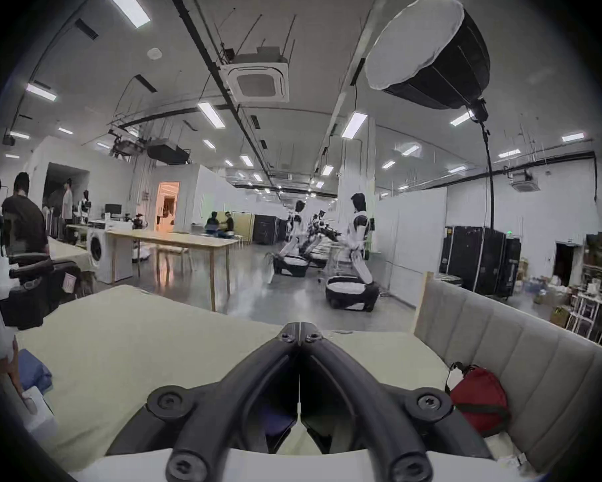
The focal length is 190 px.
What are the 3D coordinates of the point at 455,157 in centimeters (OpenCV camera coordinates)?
(669.5, -366.1, 585.9)

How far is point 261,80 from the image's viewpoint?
224.2 centimetres

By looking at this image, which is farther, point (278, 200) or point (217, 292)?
point (278, 200)

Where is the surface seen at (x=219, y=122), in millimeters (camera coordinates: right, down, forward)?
(-2028, -2943, 3814)

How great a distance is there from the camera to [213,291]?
5.807ft

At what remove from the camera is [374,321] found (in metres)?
2.02

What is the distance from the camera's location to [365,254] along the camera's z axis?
2.46 meters

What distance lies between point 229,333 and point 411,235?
2784 millimetres

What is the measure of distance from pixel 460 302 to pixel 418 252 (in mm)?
2113

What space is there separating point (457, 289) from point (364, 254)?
181.1cm

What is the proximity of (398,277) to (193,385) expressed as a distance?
3091mm

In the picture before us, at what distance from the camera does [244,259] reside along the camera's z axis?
4973mm

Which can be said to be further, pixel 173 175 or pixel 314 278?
pixel 173 175

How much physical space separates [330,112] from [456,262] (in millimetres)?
5885

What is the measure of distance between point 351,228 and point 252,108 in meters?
6.15

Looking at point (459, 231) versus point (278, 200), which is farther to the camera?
point (278, 200)

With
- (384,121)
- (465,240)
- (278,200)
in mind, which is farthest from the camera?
(278,200)

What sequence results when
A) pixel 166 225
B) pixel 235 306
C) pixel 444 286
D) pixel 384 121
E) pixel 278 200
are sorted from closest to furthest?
pixel 444 286 < pixel 235 306 < pixel 384 121 < pixel 166 225 < pixel 278 200

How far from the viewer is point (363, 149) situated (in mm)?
5609

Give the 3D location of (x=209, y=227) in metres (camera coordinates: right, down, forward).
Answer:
(-3.139, -0.474, 6.004)

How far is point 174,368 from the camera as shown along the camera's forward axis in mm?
455

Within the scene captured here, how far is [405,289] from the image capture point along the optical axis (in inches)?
102.41

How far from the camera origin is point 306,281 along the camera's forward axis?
3.60 meters
